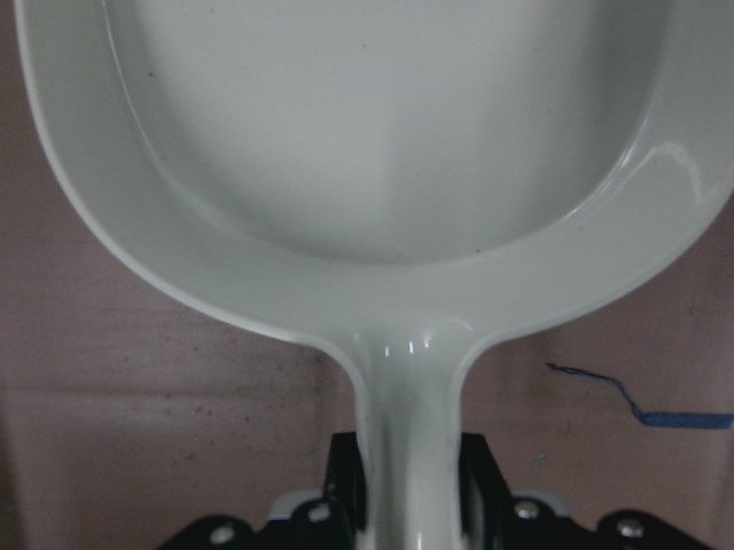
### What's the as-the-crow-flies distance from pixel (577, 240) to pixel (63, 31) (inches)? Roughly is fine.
approx. 7 inches

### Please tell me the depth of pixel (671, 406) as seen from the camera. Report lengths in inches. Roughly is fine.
approx. 13 inches

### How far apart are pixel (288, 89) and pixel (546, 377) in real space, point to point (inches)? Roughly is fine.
approx. 9 inches

